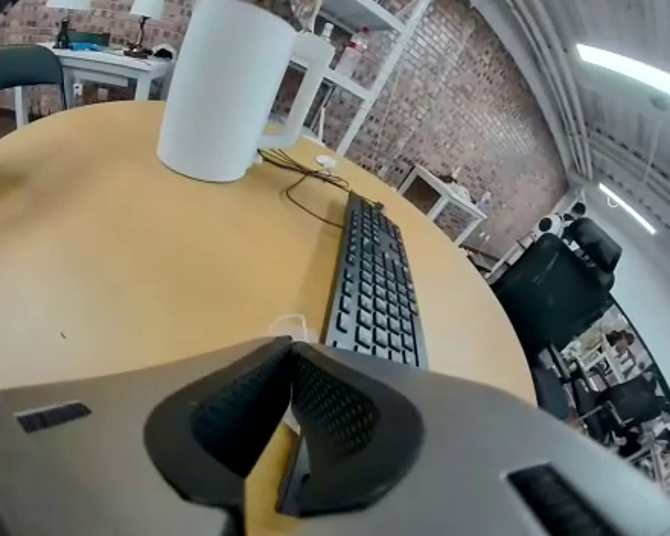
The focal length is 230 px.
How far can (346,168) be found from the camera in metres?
0.64

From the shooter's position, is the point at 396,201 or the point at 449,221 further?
the point at 449,221

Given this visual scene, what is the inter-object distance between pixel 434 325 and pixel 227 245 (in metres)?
0.28

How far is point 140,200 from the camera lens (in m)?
0.18

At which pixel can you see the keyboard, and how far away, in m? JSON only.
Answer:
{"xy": [373, 273], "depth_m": 0.275}

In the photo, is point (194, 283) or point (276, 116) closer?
point (194, 283)

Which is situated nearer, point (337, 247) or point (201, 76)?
point (201, 76)

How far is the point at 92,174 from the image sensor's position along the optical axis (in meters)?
0.15

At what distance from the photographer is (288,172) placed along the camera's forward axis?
1.319ft

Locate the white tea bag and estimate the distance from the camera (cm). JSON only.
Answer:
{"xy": [290, 328], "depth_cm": 18.5}

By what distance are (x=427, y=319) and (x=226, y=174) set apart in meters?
0.33

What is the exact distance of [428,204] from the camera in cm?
271.5

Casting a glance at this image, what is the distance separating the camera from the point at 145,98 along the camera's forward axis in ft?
2.05

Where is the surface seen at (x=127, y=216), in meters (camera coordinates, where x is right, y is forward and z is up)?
(-0.189, 0.156, 0.040)

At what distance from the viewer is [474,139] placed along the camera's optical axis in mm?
2176

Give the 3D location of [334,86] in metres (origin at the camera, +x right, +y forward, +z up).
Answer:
(0.039, 1.381, 1.330)

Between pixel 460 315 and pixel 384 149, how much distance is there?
78.81 inches

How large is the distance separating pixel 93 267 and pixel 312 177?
15.86 inches

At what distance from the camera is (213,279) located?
17.5 centimetres
